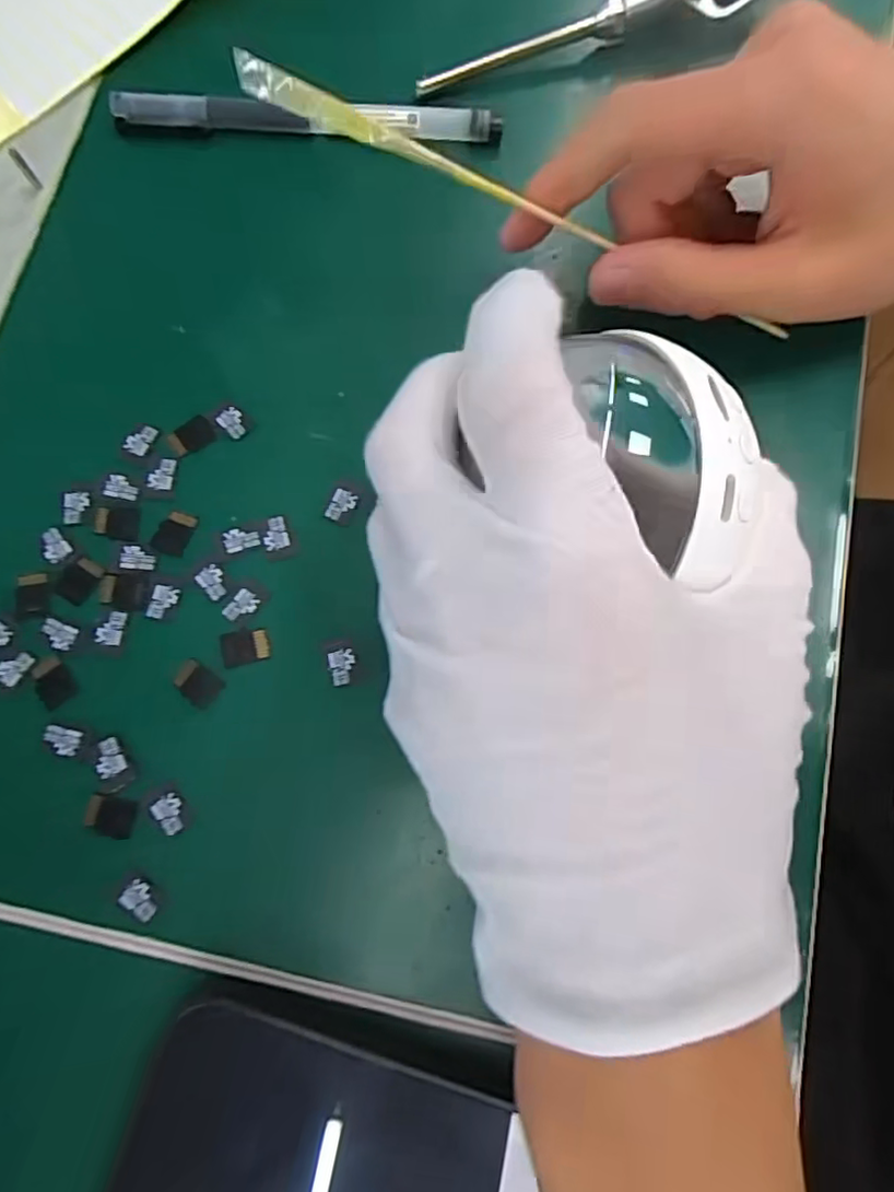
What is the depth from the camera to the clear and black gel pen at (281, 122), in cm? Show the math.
Edge pixels: (109, 109), (501, 127)
True span across the view ≈ 14.9 cm
Span in pixels = √((501 - 109)² + (127 - 109)²) = 392 px
Focal length ≈ 630 px
Depth = focal length × true span / span in pixels = 630 × 14.9 / 392 = 23.9 cm
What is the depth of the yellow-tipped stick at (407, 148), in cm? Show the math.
Edge pixels: (234, 67), (778, 337)
True span across the view ≈ 17.9 cm
Span in pixels = √((778 - 234)² + (337 - 67)²) = 607 px
Depth = focal length × true span / span in pixels = 630 × 17.9 / 607 = 18.6 cm
